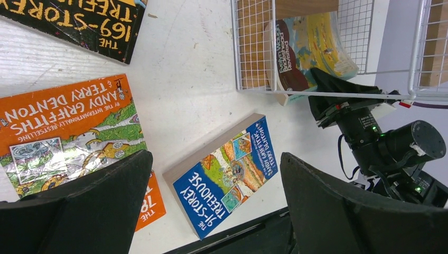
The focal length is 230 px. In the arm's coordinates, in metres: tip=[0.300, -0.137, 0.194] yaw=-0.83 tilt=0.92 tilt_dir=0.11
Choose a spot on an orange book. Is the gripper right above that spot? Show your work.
Orange book: at (68, 127)
Where the gripper would land: (137, 123)
Offset right in the picture ≈ -0.071 m
Offset up in the picture ≈ 0.002 m
Picture right, in the arm's axes = (cos(yaw), sin(yaw)) = (cos(-0.83), sin(-0.83)) = (0.675, -0.738)
Picture up, in the arm's axes = (-sin(yaw), cos(yaw)) = (0.738, 0.675)
Move = offset right · picture right + offset up · picture up = -0.071 · (0.675, -0.738) + 0.002 · (0.738, 0.675) = (-0.046, 0.054) m
Target = tip + move = (0.300, -0.137) + (-0.046, 0.054) = (0.254, -0.083) m
Length of the move = √((-0.046)² + 0.054²) = 0.071 m
Lined up (within 0.02 m)? 0.071 ≥ 0.02, so no
